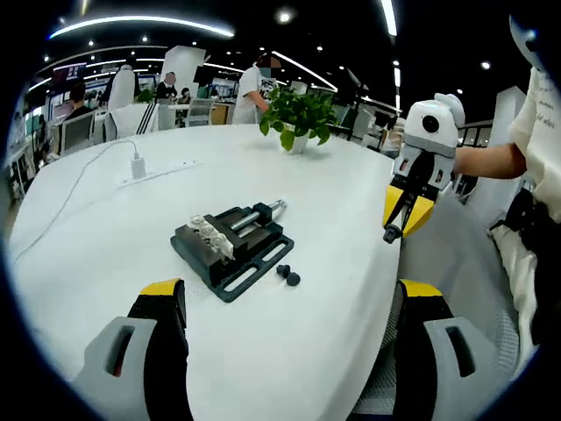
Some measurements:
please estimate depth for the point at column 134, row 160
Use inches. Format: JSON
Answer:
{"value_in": 12.8}
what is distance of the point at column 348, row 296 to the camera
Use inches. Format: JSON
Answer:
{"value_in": 8.8}
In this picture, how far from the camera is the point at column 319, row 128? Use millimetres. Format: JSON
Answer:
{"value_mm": 741}
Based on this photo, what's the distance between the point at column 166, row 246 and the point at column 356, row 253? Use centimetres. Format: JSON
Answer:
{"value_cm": 31.1}
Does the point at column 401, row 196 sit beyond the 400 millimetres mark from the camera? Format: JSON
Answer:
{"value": false}
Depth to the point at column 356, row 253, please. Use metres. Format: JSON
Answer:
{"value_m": 0.307}
